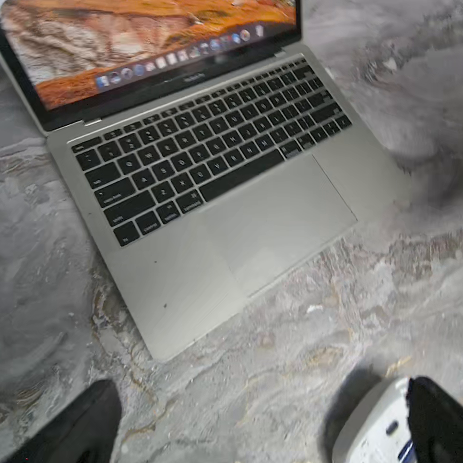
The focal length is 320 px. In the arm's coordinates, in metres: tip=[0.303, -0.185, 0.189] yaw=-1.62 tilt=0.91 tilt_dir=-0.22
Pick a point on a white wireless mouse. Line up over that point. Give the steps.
White wireless mouse: at (374, 461)
Where the gripper would land: (217, 381)
Offset right in the picture ≈ 0.117 m
Offset up in the picture ≈ -0.050 m
Picture right, in the arm's axes = (cos(yaw), sin(yaw)) = (cos(-1.62), sin(-1.62)) = (-0.049, -0.999)
Picture up, in the arm's axes = (-sin(yaw), cos(yaw)) = (0.999, -0.049)
Move = offset right × picture right + offset up × picture up = 0.117 × (-0.049, -0.999) + (-0.050) × (0.999, -0.049) = (-0.056, -0.114) m
Goal = tip + move = (0.303, -0.185) + (-0.056, -0.114) = (0.247, -0.299) m
Distance to move = √((-0.056)² + (-0.114)²) = 0.127 m
Already lined up (within 0.02 m)? 0.127 ≥ 0.02, so no
